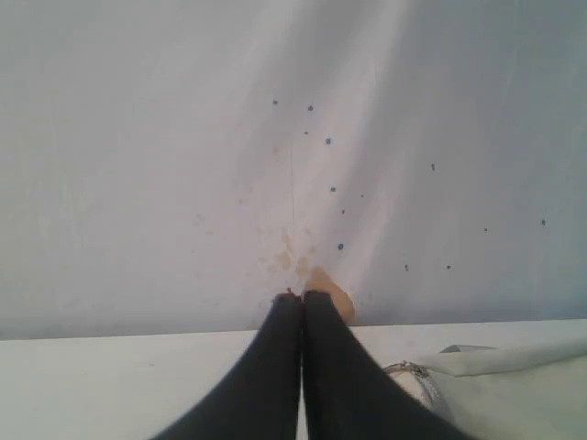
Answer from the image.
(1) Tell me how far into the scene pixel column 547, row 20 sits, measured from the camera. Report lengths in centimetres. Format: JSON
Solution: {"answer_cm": 67.5}
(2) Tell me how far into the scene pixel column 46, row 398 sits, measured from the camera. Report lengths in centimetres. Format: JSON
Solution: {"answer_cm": 61.8}
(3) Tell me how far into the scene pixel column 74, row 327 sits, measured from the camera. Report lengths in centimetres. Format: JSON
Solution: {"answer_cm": 81.8}
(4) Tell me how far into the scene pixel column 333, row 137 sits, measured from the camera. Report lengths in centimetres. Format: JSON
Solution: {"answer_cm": 72.9}
